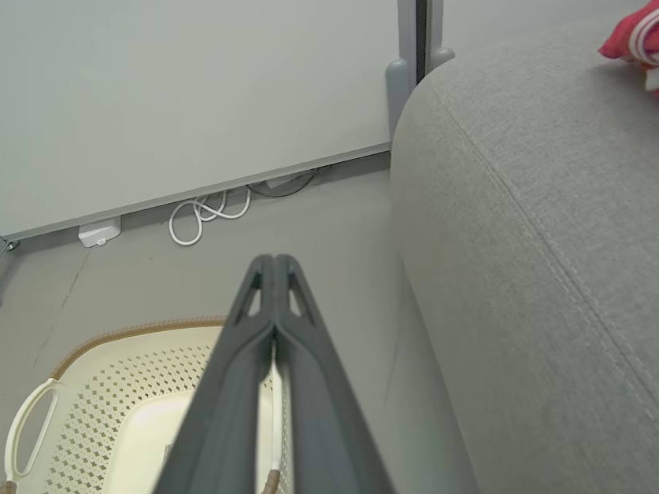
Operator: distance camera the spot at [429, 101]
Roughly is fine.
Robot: about 39 cm
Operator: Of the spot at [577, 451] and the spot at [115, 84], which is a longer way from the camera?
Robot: the spot at [115, 84]
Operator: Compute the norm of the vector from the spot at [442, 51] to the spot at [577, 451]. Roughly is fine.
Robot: about 66 cm
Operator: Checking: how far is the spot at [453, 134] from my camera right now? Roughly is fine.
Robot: about 34 cm
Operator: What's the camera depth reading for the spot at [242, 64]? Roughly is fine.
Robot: about 64 cm
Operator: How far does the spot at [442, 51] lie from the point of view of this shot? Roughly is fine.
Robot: about 69 cm
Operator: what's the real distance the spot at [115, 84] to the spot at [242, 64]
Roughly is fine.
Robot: about 22 cm
